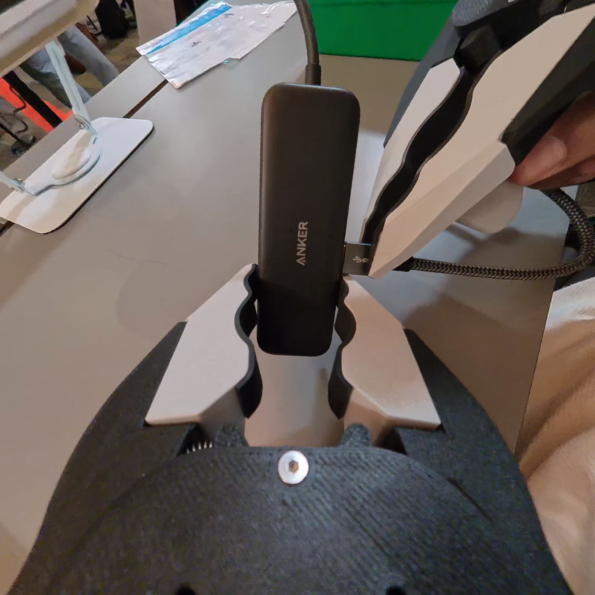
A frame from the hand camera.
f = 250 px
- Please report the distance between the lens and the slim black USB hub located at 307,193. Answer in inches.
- Estimated at 4.2 in.
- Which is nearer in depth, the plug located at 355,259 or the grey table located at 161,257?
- The nearer one is the plug.
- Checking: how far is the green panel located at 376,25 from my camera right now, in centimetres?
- I'd estimate 29.3 cm.
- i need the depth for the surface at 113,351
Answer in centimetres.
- About 21.5 cm from the camera.
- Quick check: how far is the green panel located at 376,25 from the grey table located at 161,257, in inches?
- Roughly 14.4 in.
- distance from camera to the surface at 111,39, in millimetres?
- About 3284 mm from the camera.
